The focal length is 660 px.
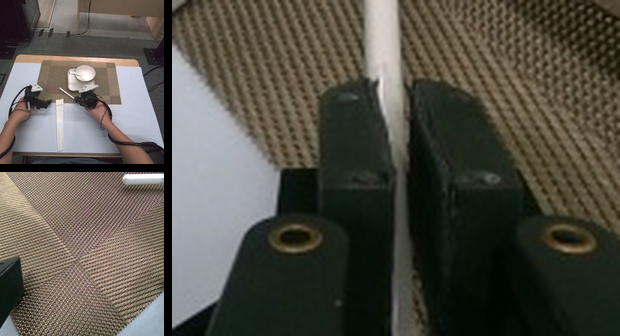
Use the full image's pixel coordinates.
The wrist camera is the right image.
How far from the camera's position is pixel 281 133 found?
5.02 inches

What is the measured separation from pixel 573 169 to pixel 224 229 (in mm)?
65

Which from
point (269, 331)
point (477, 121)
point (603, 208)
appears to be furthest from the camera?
point (603, 208)

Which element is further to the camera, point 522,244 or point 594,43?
point 594,43

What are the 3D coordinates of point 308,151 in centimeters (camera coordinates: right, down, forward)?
(-1.7, -0.3, 12.5)

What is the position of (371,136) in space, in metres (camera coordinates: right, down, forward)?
(-0.003, -0.004, 0.084)

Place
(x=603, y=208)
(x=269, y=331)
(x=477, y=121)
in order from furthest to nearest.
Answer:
1. (x=603, y=208)
2. (x=477, y=121)
3. (x=269, y=331)

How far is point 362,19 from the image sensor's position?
0.452ft

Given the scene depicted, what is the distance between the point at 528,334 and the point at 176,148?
0.270 feet

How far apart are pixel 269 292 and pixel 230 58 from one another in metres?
0.08

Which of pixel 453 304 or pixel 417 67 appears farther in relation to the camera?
pixel 417 67

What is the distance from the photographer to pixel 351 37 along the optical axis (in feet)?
0.45

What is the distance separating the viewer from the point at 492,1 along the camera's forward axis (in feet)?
0.46

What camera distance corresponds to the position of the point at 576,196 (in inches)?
4.82

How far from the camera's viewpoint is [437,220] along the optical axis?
0.256ft

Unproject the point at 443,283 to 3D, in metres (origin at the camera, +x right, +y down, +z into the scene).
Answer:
(0.005, 0.013, 0.077)

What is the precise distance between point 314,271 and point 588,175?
2.88 inches

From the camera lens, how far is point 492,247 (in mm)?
75

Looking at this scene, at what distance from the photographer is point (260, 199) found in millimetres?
123

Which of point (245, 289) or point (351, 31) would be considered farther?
point (351, 31)

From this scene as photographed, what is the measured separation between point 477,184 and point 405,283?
0.03 meters

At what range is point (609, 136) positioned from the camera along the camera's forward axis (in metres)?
0.13
